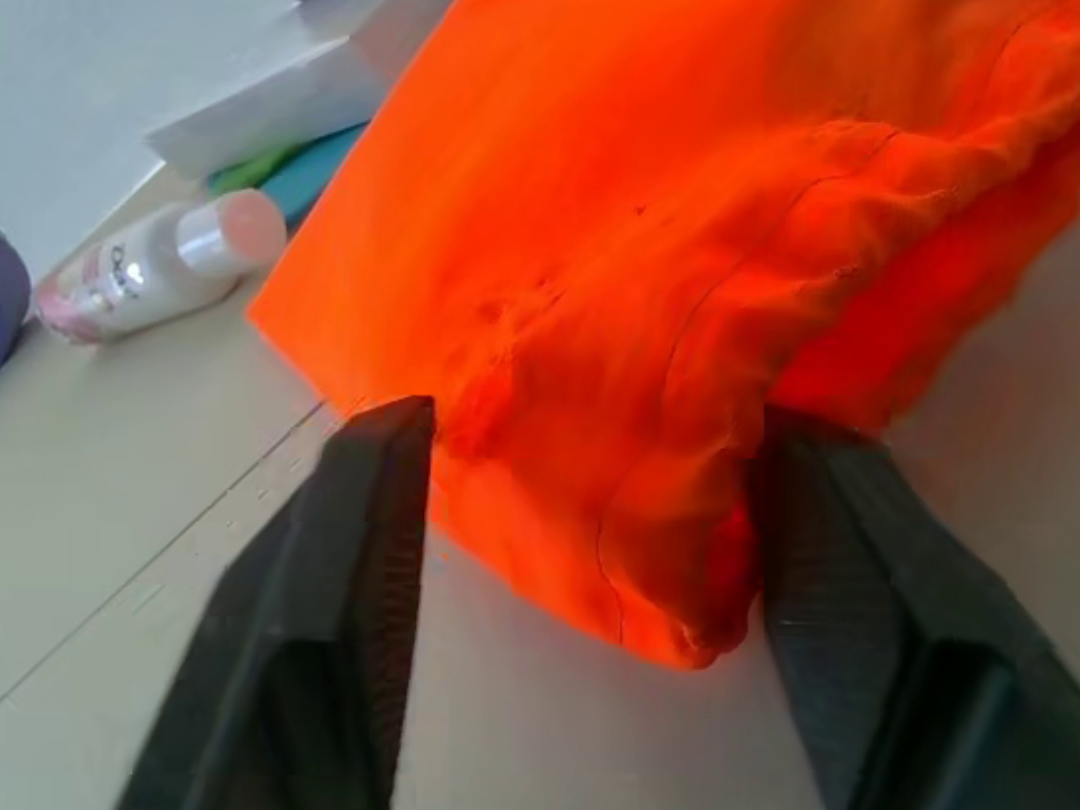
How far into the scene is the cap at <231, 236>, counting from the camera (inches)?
10.5 inches
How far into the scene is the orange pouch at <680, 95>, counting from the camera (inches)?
4.9 inches
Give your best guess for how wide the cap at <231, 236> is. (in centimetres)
2.6 centimetres
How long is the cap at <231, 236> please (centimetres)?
3.9 centimetres
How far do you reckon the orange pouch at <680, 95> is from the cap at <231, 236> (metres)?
0.189 metres
